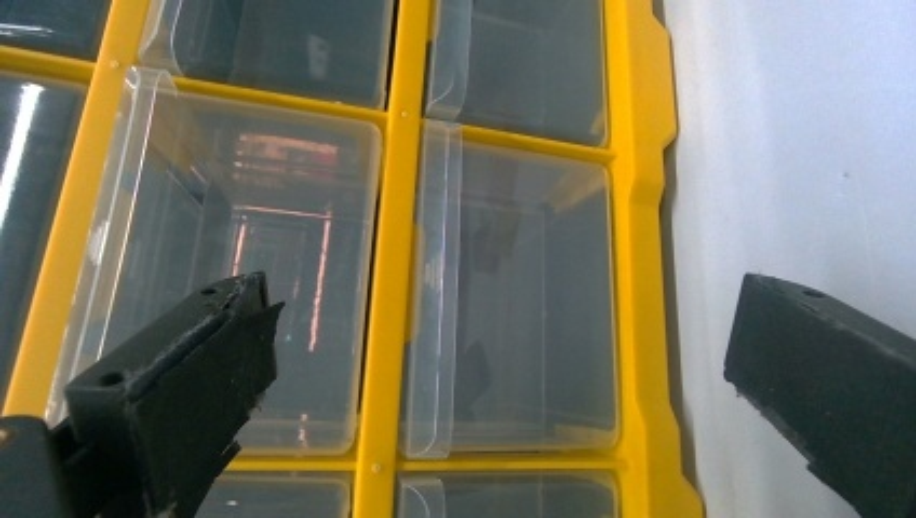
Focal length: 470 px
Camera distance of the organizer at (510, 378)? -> Approximately 0.169 metres
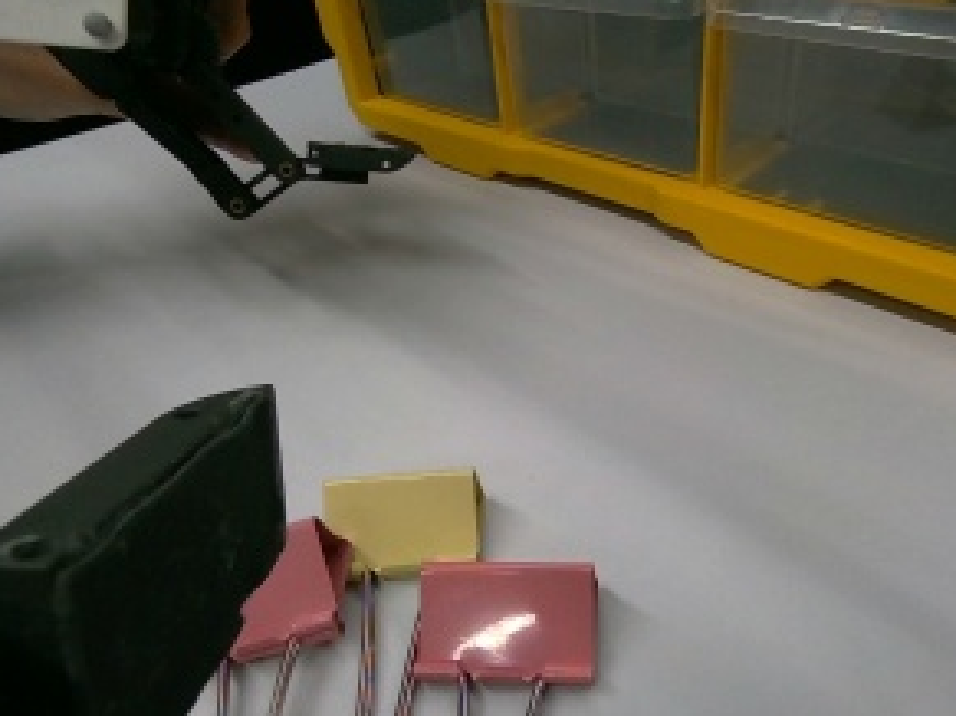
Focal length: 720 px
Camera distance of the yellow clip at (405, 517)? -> Approximately 0.190 metres
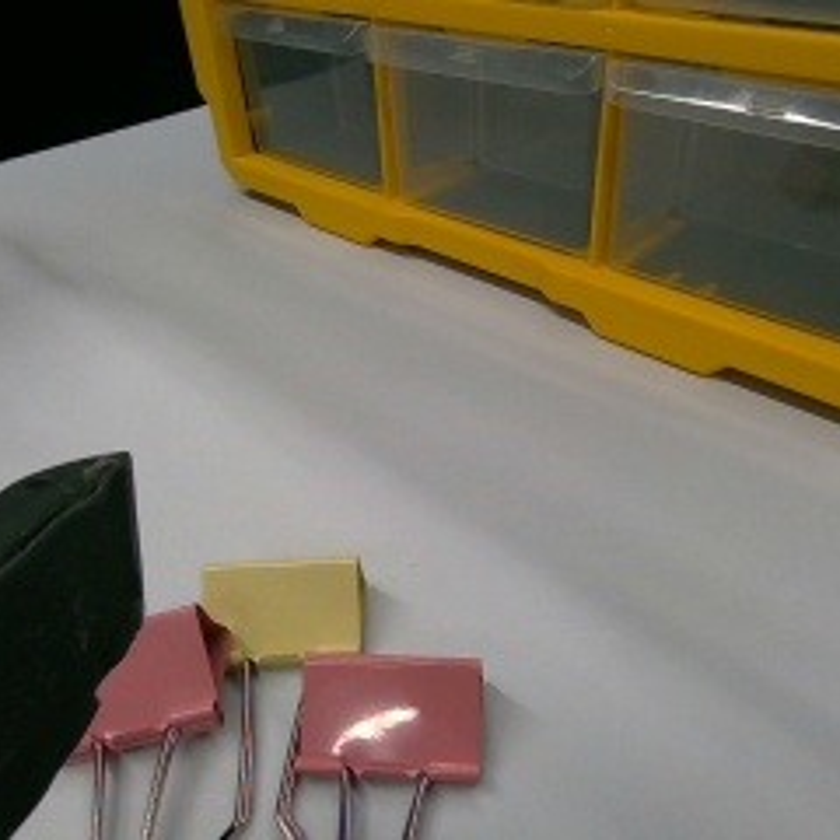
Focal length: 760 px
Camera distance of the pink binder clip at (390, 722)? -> Approximately 0.173 metres
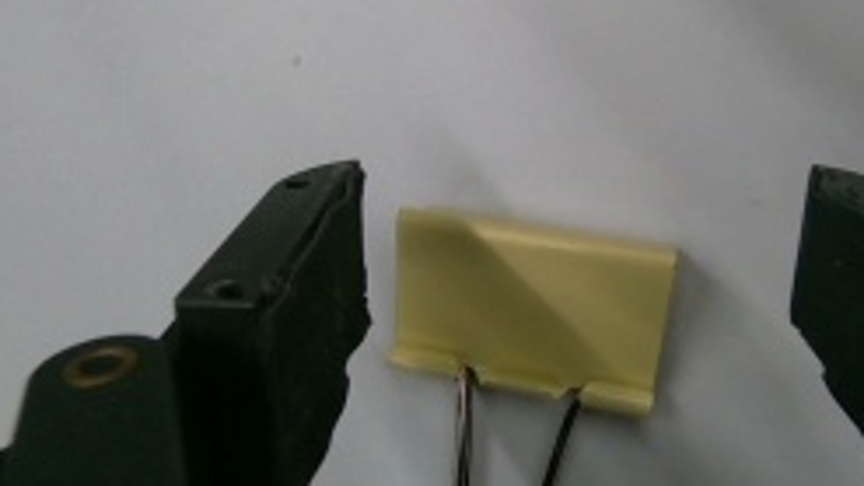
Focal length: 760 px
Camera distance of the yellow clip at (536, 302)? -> Approximately 0.117 metres
